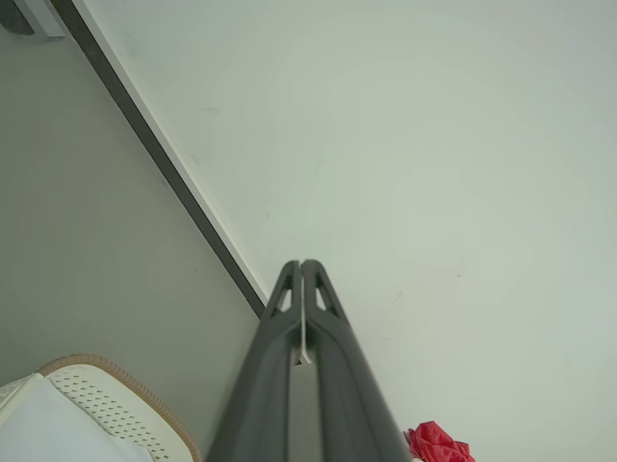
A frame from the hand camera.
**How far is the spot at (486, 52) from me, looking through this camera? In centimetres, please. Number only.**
59

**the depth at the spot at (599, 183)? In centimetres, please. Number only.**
68

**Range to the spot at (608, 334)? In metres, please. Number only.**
0.86

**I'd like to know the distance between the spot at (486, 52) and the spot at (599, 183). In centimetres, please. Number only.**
38

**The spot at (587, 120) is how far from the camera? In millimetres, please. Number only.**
620

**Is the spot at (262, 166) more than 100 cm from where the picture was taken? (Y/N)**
N.

